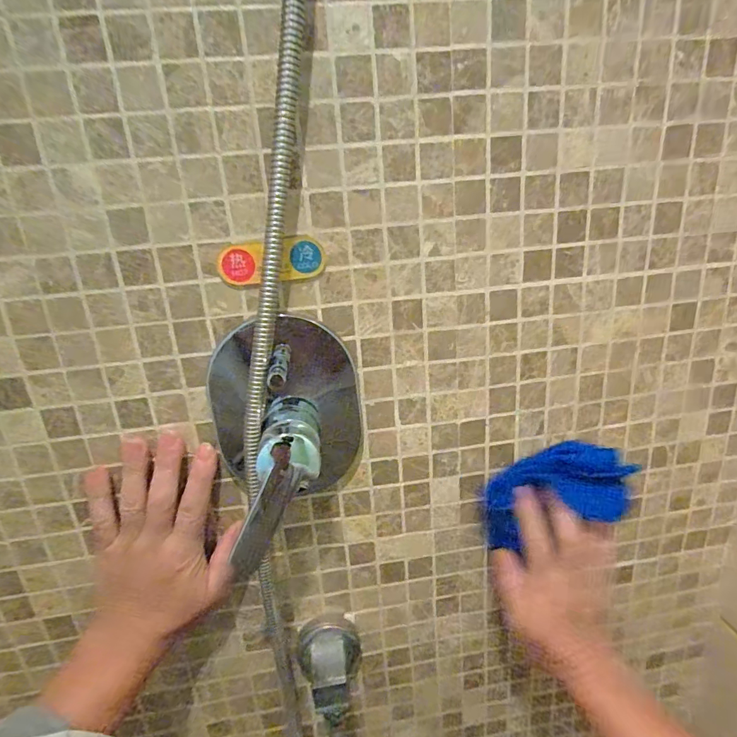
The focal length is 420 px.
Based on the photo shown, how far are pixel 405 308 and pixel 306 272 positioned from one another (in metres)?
0.082

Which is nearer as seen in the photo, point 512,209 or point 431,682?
point 512,209

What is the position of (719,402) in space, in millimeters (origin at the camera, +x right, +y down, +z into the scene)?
(331, 32, 401)

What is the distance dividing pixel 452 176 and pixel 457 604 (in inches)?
15.78

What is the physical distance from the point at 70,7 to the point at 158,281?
0.553ft

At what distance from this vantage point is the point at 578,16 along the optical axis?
296mm

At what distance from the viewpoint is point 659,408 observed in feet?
1.296

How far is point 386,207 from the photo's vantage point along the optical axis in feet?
1.040

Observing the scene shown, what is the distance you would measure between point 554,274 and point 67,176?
1.197ft

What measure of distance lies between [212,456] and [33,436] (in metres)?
0.138

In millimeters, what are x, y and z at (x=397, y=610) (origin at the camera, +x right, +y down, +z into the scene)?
(29, 243, 426)

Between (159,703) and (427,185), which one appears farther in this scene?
(159,703)

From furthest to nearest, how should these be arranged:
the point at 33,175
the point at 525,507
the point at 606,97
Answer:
the point at 525,507
the point at 606,97
the point at 33,175

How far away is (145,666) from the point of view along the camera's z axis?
0.331m

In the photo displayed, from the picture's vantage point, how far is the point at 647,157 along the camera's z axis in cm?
33.0

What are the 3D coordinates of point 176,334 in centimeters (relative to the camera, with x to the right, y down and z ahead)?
(-14.7, -2.6, 32.5)

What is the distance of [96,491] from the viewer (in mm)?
344

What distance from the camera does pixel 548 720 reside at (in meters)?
0.501

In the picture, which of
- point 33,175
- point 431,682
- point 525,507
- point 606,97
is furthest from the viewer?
point 431,682

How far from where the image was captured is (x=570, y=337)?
0.362m

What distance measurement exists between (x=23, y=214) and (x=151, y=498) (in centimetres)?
22.3

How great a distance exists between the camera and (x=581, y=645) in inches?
14.31
